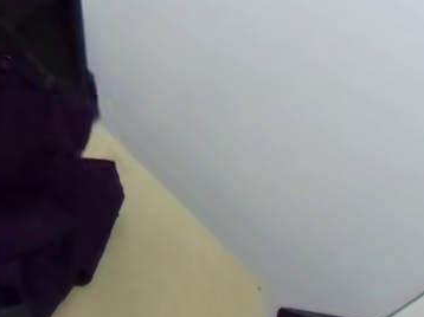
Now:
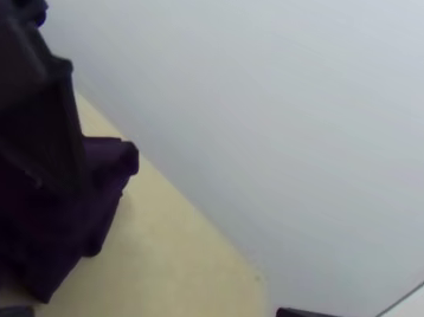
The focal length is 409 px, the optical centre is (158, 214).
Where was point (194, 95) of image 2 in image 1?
[198, 101]
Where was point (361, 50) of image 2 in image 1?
[369, 55]
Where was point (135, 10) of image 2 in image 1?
[136, 14]
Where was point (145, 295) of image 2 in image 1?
out of view
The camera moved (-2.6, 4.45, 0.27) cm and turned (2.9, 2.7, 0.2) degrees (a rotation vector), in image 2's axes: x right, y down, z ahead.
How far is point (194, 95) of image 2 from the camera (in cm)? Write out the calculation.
In image 1: (198, 101)
Lens distortion: too large to triangulate
Estimated depth ≈ 64.6 cm
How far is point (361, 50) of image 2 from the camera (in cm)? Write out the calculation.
In image 1: (369, 55)
Lens distortion: too large to triangulate
Estimated depth ≈ 55.8 cm
